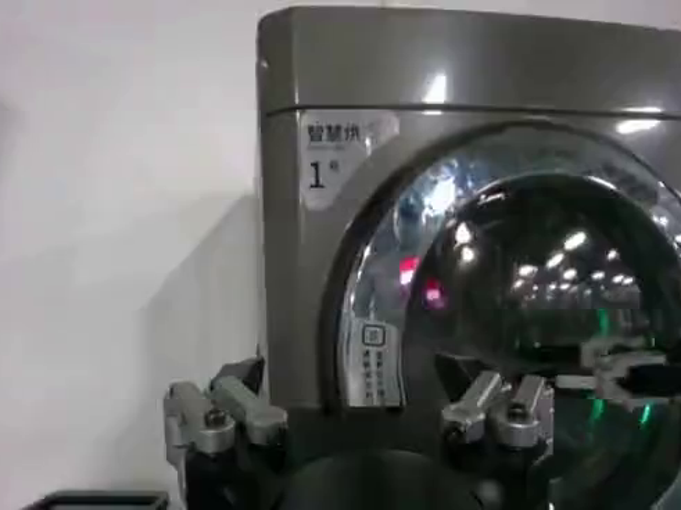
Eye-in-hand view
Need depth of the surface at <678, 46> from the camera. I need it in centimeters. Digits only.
67.2
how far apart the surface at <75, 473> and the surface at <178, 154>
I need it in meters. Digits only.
0.847
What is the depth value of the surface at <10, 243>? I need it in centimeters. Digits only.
114.4
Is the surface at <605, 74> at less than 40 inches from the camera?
yes
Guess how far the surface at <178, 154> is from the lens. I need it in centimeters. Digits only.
125.5
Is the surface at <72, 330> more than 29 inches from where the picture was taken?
yes
